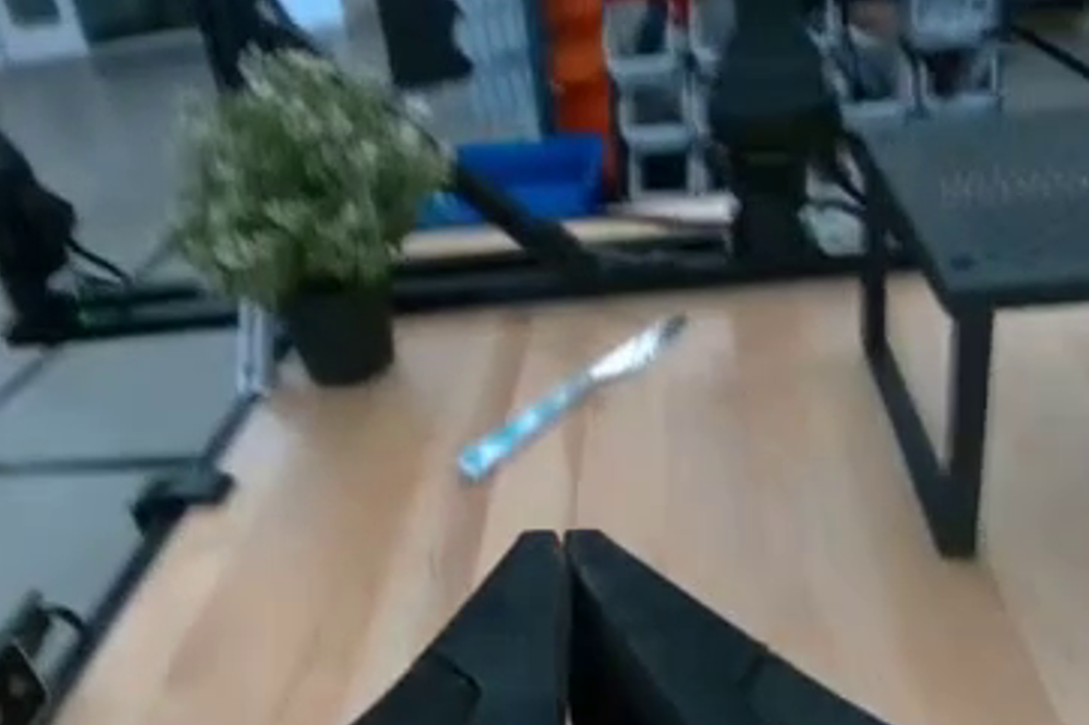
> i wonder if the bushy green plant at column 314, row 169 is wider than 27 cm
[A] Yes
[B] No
B
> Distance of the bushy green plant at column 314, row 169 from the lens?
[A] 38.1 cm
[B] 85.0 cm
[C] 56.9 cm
C
